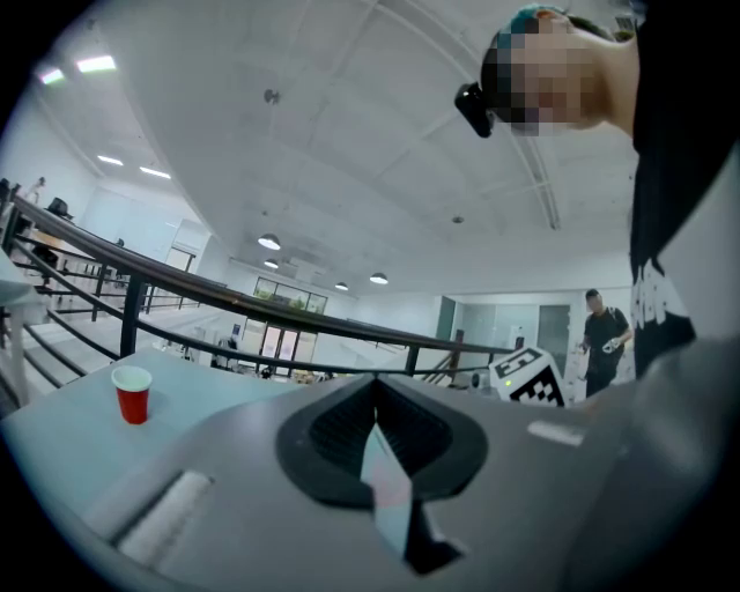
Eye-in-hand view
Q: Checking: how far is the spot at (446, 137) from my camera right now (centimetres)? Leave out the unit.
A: 200.4
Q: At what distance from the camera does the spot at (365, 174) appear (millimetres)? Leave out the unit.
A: 3208
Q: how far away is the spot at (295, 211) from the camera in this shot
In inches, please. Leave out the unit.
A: 183.3
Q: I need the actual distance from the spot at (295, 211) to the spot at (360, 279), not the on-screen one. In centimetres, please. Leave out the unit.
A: 410.2
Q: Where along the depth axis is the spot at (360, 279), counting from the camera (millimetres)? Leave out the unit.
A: 7902
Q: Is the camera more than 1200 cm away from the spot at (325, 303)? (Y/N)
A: N
